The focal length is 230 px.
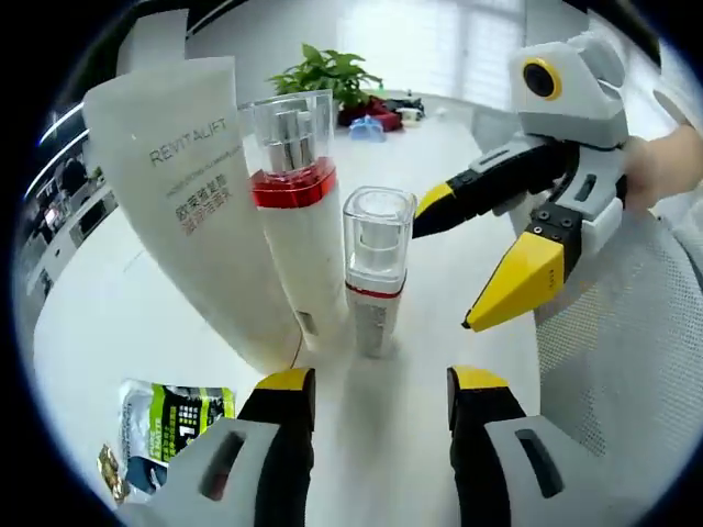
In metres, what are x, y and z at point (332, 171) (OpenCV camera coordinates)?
(-0.020, -0.047, 0.102)

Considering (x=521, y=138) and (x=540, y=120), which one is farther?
(x=521, y=138)

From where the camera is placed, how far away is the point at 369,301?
113 mm

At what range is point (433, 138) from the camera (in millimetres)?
702

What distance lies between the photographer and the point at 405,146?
58.4 cm

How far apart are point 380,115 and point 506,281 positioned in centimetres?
83.3

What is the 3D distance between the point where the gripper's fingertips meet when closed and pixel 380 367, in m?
0.047

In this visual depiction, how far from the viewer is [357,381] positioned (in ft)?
0.509

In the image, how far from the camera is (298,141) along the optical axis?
0.267 ft

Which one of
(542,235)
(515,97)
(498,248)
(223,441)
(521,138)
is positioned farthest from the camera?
(515,97)

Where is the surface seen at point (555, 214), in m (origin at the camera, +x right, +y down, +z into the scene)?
(0.084, -0.026, 0.082)

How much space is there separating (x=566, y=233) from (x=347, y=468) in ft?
0.581

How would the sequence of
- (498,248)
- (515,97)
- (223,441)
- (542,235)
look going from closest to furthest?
1. (223,441)
2. (542,235)
3. (498,248)
4. (515,97)

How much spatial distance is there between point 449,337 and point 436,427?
0.077 metres

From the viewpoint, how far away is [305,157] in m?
0.088

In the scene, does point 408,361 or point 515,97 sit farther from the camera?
point 515,97

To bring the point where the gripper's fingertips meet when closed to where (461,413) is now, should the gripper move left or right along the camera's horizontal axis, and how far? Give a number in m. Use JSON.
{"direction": "right", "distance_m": 0.036}

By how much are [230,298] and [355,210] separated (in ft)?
0.194

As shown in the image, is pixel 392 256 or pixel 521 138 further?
pixel 521 138

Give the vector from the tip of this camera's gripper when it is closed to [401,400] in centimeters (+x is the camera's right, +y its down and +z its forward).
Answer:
(2.2, 4.2, 2.2)

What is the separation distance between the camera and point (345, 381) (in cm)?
15.5

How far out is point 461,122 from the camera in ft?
4.203

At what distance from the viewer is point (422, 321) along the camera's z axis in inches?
7.69

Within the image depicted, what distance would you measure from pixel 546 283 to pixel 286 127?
0.121 meters

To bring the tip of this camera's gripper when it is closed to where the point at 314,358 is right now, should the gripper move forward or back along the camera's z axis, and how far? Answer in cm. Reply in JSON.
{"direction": "forward", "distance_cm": 4.2}

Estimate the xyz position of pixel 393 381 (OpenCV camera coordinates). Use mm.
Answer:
(14, 81, 156)
